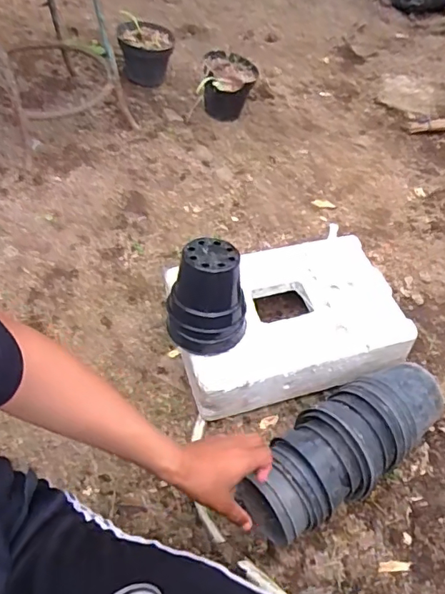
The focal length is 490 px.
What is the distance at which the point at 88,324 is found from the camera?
956 millimetres

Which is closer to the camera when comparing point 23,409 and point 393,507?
point 23,409

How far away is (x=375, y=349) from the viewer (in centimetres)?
81.0

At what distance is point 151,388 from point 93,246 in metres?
0.345

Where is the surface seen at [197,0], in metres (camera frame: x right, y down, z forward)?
(-0.072, -1.035, 1.829)

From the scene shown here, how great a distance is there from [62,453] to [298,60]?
4.704 ft

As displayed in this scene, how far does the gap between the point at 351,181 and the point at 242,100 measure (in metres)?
0.351

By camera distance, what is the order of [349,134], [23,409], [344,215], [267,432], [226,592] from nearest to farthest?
[226,592]
[23,409]
[267,432]
[344,215]
[349,134]

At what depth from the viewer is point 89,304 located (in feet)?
3.221

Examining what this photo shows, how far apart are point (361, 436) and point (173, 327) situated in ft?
1.083

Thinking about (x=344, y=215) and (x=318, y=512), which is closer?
(x=318, y=512)

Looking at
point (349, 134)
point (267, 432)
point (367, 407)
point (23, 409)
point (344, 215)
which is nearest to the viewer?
point (23, 409)

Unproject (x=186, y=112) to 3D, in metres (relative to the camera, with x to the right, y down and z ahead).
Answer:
(-0.083, -0.468, 1.326)

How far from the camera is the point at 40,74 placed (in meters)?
1.434

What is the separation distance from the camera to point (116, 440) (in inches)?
19.70

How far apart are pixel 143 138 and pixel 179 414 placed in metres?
0.722

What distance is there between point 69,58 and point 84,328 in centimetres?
83.1

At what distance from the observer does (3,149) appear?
122.1cm

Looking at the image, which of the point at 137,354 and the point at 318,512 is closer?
the point at 318,512

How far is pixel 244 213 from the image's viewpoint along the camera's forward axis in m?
1.144

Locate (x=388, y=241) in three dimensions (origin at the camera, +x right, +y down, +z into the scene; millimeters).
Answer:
(398, -125, 1134)

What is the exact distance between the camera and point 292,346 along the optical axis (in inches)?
31.76

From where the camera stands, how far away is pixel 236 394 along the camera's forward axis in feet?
2.532
